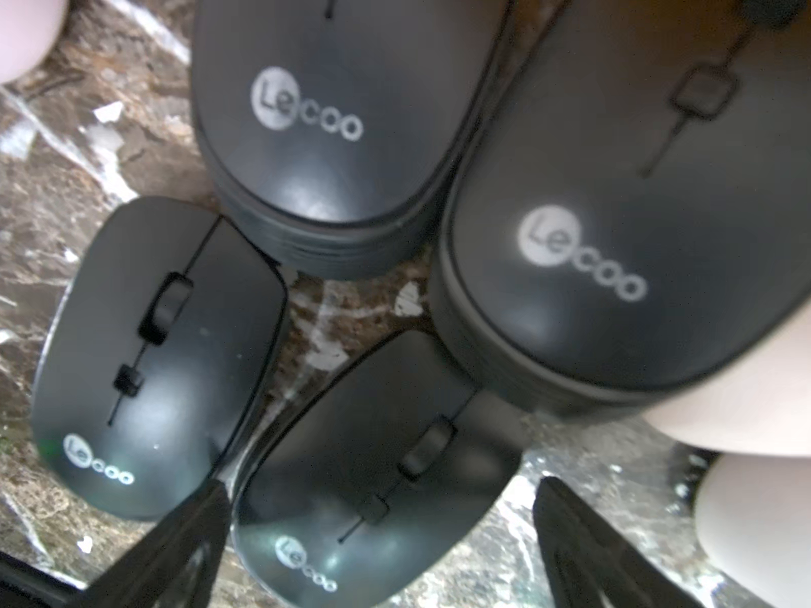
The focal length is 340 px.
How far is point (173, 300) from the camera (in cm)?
8.4
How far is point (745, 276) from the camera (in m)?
0.049
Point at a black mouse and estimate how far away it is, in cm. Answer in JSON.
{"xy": [167, 328], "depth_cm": 8.5}
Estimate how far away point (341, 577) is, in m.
0.093
